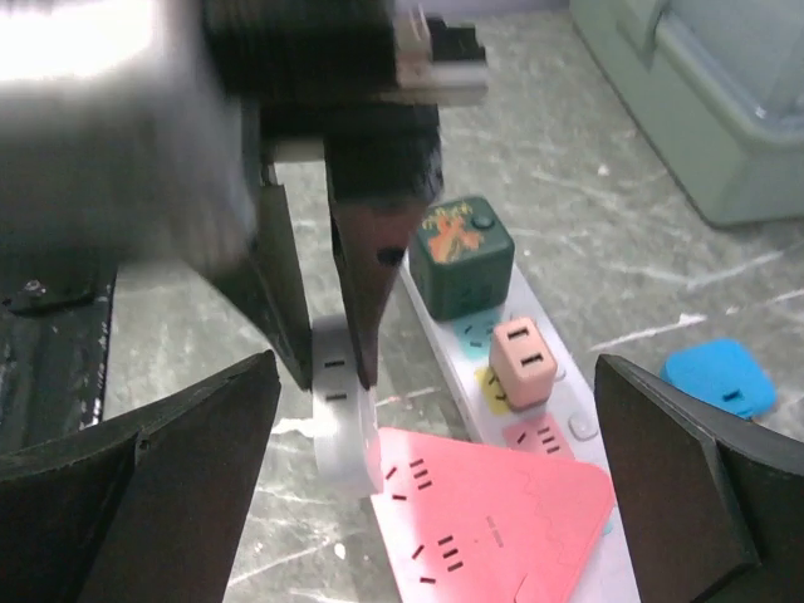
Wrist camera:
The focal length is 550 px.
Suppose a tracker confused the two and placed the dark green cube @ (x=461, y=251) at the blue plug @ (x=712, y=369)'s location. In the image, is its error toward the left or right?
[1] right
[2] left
1
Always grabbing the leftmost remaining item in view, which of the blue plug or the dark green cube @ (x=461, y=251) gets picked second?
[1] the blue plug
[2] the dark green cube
1
